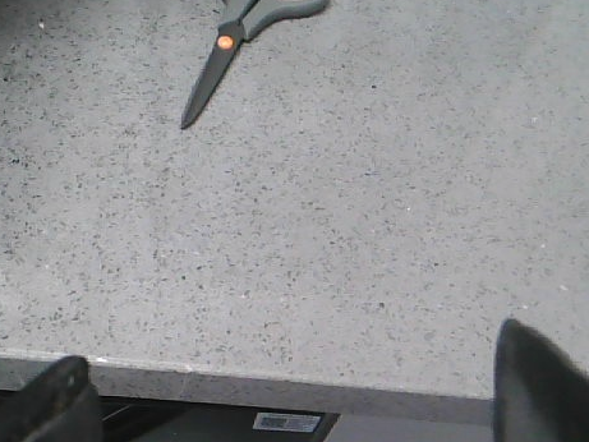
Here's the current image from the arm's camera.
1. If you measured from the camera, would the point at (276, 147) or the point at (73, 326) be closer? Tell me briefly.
The point at (73, 326) is nearer.
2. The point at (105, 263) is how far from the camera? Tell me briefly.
About 31.5 cm.
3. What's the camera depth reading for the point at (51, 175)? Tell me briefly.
Looks like 34.0 cm.
